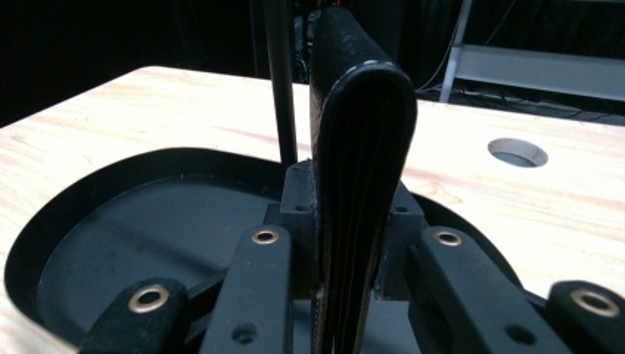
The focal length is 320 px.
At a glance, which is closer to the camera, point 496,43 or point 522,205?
point 522,205

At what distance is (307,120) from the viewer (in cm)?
36.5

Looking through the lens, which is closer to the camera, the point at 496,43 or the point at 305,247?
the point at 305,247

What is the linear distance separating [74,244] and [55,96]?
37.47 inches

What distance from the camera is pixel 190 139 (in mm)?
341

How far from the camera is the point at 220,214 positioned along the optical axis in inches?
9.56

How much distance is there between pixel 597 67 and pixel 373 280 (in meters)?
1.73

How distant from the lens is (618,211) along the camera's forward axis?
9.22 inches

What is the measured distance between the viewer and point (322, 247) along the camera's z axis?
0.08 meters

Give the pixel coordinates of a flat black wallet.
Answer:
(360, 148)

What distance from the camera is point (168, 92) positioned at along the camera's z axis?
0.45m

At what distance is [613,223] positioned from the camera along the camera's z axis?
0.740ft

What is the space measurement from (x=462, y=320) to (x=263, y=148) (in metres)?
0.28

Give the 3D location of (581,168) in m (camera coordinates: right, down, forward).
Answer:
(0.235, -0.007, 0.277)

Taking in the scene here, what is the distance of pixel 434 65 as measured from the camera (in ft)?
5.41

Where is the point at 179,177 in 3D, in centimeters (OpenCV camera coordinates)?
(-11.6, 0.1, 27.9)

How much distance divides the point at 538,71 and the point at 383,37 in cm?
67.7

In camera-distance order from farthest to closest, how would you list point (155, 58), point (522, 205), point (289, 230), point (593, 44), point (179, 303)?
point (593, 44) > point (155, 58) > point (522, 205) > point (289, 230) > point (179, 303)
